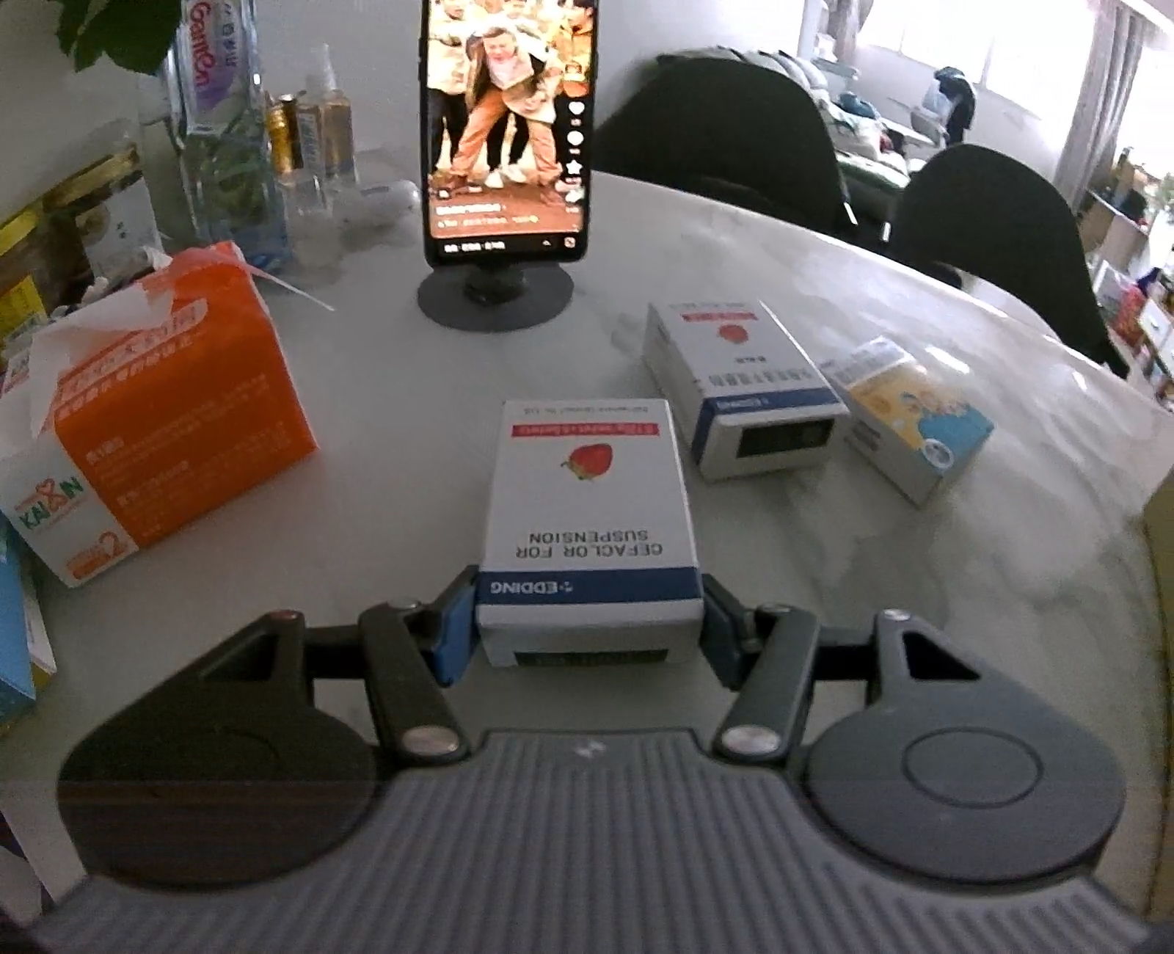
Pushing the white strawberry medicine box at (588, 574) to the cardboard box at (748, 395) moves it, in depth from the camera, farther
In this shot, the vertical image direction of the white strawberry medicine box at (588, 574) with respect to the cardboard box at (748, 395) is down.
